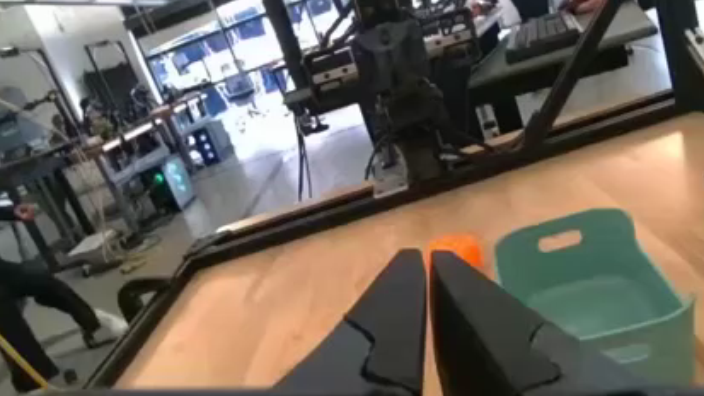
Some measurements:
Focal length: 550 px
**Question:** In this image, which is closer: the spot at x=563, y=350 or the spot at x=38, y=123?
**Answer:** the spot at x=563, y=350

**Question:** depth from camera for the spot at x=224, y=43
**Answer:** 15.6ft

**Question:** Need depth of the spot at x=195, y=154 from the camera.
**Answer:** 15.9ft

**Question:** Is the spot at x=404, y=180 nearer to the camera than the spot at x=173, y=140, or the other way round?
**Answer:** the spot at x=404, y=180

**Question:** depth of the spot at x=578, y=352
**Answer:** 0.2ft

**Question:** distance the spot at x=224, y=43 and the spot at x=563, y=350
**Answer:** 16.5ft

